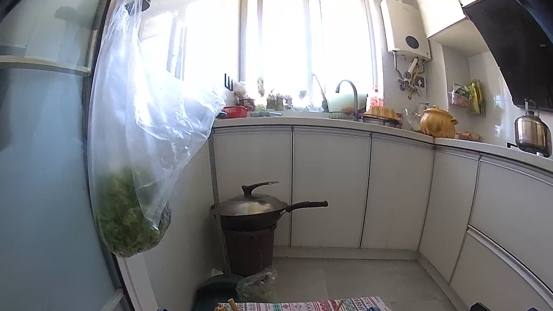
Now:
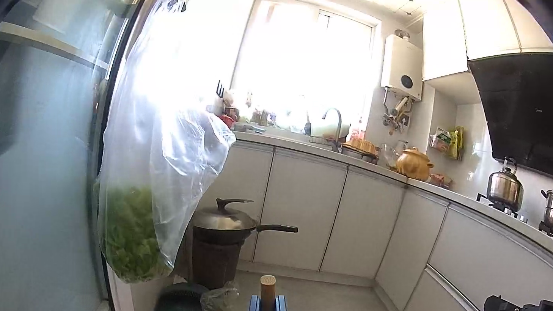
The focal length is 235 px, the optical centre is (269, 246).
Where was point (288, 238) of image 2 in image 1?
[323, 217]
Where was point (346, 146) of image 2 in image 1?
[366, 116]
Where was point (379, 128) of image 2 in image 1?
[397, 94]
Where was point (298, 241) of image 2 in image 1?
[333, 219]
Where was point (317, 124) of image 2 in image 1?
[332, 98]
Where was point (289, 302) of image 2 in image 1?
[330, 282]
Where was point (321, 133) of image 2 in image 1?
[339, 107]
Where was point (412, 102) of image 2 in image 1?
[423, 63]
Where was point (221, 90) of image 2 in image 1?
[229, 83]
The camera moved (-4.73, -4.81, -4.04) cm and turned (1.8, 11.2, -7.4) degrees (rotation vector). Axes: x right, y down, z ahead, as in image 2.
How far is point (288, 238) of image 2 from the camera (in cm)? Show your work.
Match in image 1: (323, 217)
Lens distortion: small
Corrected for the turn = (323, 217) rotated by (-1.8, -11.2, 7.4) degrees = (279, 229)
Disparity in x = 279 - 288 = -9 px, too small to triangulate
Estimated depth ≈ 130.5 cm
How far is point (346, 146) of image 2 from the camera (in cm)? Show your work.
Match in image 1: (366, 116)
Lens distortion: too large to triangulate
Estimated depth ≈ 135.0 cm
